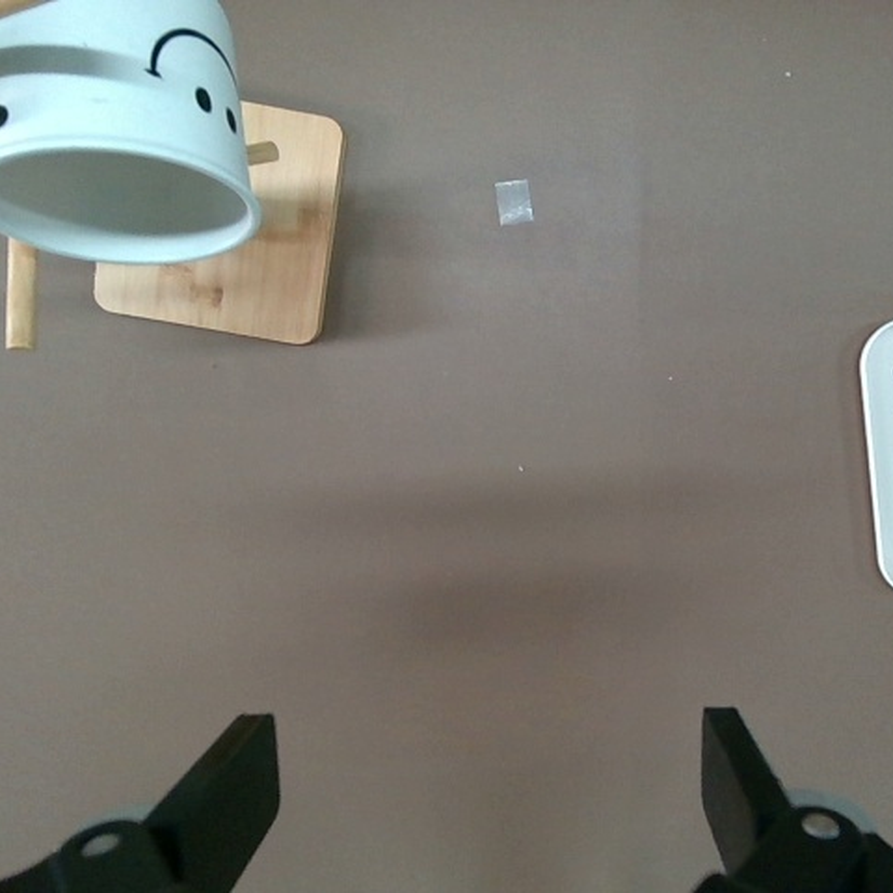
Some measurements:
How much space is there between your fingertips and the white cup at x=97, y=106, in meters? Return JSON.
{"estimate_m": 0.228}
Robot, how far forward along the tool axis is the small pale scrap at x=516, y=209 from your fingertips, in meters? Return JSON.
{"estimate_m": 0.377}
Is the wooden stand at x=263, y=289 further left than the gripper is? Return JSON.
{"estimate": true}
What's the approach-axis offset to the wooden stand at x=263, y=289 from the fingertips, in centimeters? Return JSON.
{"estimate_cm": 36.3}
